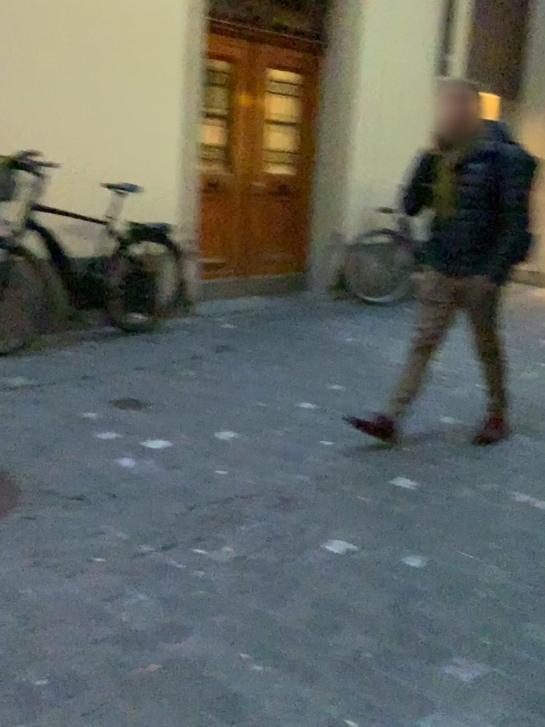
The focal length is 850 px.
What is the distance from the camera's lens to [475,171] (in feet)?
12.1

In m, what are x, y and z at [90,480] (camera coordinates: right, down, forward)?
(-0.72, 0.46, 3.37)

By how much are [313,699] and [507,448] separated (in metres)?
2.20

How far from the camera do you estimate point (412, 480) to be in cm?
351

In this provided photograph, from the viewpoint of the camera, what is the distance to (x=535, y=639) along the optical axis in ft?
7.62

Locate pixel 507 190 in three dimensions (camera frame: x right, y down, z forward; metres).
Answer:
(1.06, -0.78, 3.78)

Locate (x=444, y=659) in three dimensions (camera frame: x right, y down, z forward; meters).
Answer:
(0.45, 0.77, 2.21)

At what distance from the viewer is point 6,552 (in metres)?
2.77

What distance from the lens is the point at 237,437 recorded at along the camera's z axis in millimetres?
3951

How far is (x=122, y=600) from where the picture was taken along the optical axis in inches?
97.9

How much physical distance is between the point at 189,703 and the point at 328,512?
124 cm

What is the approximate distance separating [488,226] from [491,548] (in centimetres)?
156

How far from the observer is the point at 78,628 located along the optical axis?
2.34 m

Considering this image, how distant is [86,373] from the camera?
479cm

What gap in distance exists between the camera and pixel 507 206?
151 inches

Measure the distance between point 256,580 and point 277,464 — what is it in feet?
3.41
